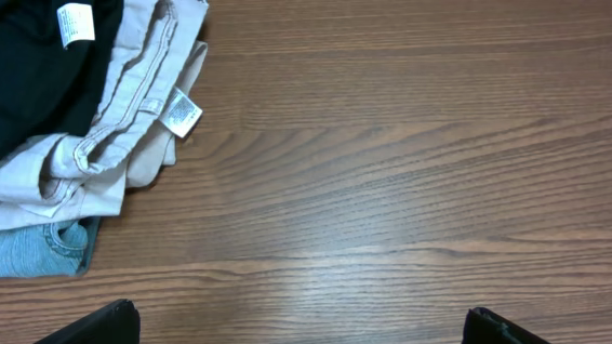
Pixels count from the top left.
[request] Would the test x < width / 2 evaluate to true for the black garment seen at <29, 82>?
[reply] yes
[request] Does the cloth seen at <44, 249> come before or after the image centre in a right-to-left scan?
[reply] after
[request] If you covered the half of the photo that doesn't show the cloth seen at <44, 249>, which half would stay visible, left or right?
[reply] left
